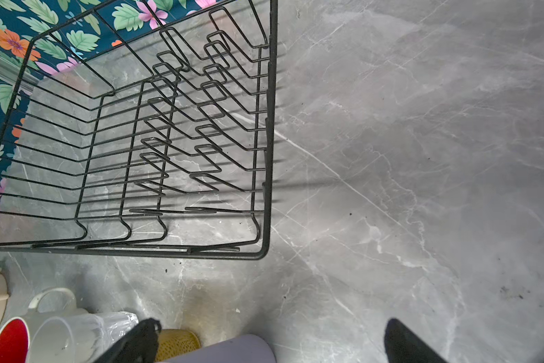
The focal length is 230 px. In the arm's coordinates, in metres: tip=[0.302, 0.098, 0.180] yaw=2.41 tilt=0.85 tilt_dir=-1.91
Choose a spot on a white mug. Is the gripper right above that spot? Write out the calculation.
White mug: at (15, 335)
Spot straight below the gripper: (328, 297)
Error right in the picture ≈ -0.407 m
Error up in the picture ≈ -0.051 m
Picture right, in the arm's axes = (cos(yaw), sin(yaw)) = (cos(2.41), sin(2.41)) = (-0.744, 0.668)
Picture up, in the arm's axes = (-sin(yaw), cos(yaw)) = (-0.668, -0.744)
Move = error right × picture right + error up × picture up = -0.407 × (-0.744, 0.668) + (-0.051) × (-0.668, -0.744) = (0.337, -0.234) m
Target = tip + move = (0.302, 0.098) + (0.337, -0.234) = (0.639, -0.136) m
Distance to move = √(0.337² + (-0.234)²) = 0.410 m
Lined up (within 0.02 m)? 0.410 ≥ 0.02, so no
